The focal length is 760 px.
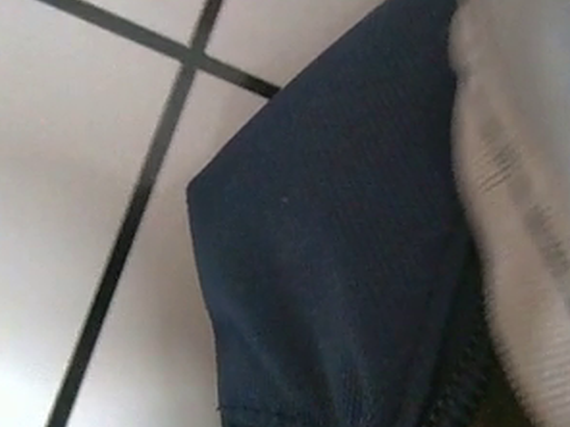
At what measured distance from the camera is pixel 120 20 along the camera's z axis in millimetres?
170

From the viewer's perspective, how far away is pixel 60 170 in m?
0.164

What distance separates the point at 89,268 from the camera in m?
0.164

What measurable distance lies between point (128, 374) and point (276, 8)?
8.9 centimetres

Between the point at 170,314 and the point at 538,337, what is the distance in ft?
0.330

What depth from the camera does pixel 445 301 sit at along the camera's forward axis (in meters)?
0.091

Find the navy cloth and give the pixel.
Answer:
(328, 293)

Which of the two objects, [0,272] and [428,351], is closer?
[428,351]

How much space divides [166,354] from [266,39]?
2.96 inches

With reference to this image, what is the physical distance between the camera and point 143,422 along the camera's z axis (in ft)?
0.541

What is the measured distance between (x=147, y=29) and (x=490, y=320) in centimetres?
11.3

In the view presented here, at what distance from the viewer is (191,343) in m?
0.169

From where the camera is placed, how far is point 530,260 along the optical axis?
0.086 meters

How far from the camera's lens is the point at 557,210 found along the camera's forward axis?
0.086 metres

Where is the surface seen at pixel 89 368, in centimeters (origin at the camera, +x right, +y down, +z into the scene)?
(-4.0, 3.2, 16.3)

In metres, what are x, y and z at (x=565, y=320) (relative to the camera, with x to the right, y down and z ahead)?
(0.031, 0.012, 0.082)
